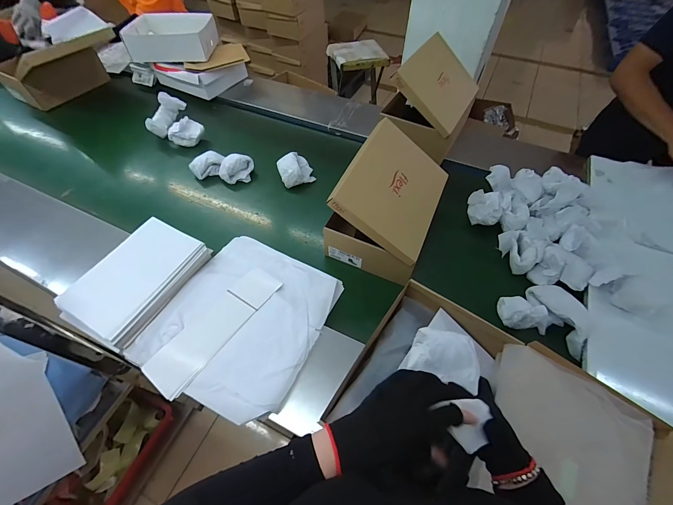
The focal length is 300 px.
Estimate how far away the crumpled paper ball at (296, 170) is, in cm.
103.9
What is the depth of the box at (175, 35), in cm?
132.3
